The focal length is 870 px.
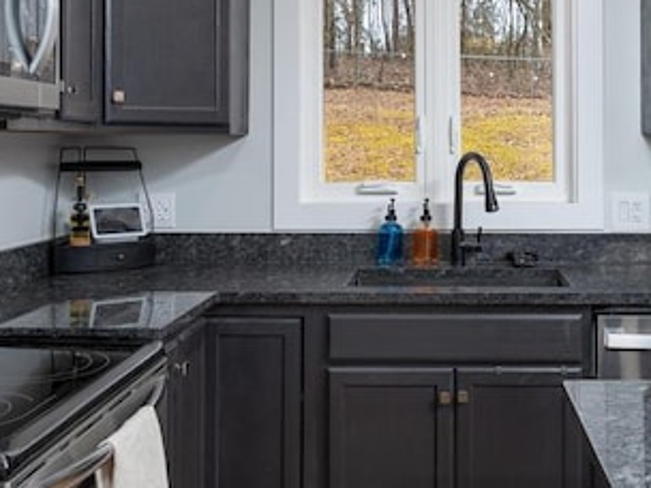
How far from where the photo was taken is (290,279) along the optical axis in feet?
8.64

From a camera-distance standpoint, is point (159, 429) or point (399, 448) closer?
point (159, 429)

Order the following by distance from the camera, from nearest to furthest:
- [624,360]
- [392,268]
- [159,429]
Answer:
[159,429] → [624,360] → [392,268]

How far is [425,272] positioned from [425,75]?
0.69 m

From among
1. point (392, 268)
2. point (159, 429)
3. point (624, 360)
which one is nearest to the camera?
point (159, 429)

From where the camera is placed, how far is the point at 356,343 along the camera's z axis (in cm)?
240

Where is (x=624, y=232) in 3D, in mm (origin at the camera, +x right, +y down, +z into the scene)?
(1012, -37, 2844)

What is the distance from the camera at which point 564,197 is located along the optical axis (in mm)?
2907

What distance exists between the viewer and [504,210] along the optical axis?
289 centimetres

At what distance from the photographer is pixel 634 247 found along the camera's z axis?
9.32 ft

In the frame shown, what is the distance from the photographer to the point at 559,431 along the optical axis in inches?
91.8

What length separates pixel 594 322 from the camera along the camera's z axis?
2.32 metres

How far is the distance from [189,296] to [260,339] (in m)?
0.23

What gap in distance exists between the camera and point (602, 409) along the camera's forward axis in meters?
1.28

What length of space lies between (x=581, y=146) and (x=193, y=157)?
1323 millimetres

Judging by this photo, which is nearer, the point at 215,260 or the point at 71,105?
the point at 71,105

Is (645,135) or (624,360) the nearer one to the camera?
(624,360)

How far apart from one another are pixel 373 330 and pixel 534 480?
23.5 inches

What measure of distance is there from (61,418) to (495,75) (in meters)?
1.98

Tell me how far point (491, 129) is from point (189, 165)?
1.05m

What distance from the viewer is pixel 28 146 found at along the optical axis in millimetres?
2845

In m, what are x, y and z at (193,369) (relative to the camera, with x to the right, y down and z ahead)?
(-0.33, 0.32, 2.35)

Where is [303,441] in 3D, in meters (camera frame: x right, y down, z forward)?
(-0.05, 0.54, 2.45)
